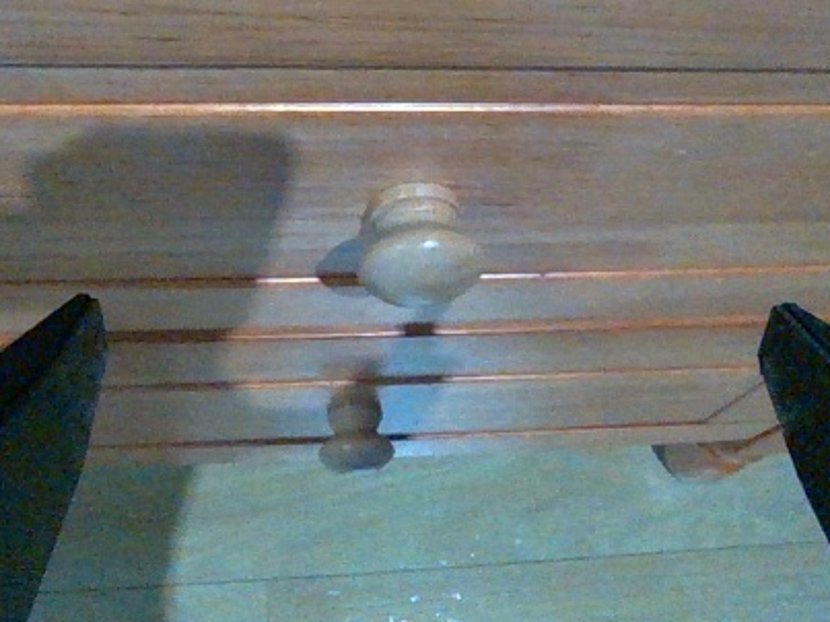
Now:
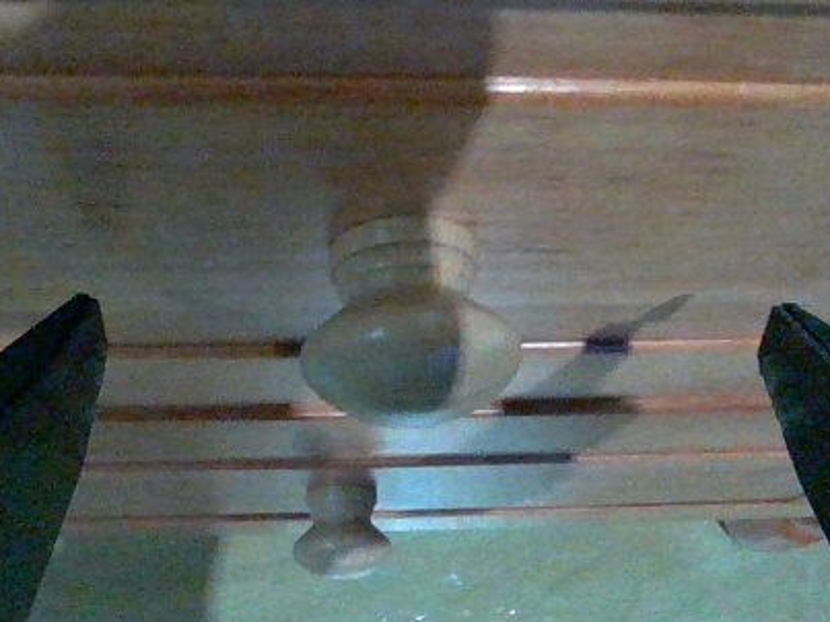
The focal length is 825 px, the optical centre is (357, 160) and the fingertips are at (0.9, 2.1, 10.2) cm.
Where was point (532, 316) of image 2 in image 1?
[494, 251]
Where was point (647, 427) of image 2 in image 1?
[587, 347]
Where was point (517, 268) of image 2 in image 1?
[484, 216]
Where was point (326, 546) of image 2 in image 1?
[345, 448]
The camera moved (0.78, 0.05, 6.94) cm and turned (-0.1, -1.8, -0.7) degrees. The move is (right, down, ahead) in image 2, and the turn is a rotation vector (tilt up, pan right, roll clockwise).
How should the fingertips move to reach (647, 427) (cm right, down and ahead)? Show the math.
Same point in image 1: (587, 347)
Lens distortion: small
With the camera's turn undone = (587, 347) rotated by (0.1, 1.8, 0.7) degrees = (613, 350)
Disparity in y = 350 - 427 = -77 px
Pixels from centre = 350 - 160 = 190 px
Depth = (focal length * move down - pixels from centre * move ahead) / disparity = (825 * 0.05 - 190 * 6.94) / (-77) = (41.25 - 1318.6) / (-77) = -1277.35 / (-77) = 16.6 cm
Right of the camera = (x - centre x) * depth / focal length = (647 - 357) * 16.6 / 825 = 5.8 cm
Down from the camera = (y - centre y) * depth / focal length = (427 - 160) * 16.6 / 825 = 5.4 cm
Offset = (right, down, depth) - fingertips = (5.8, 5.4, 16.6) - (0.9, 2.1, 10.2) = (4.9, 3.3, 6.4) cm
Between the fingers? no
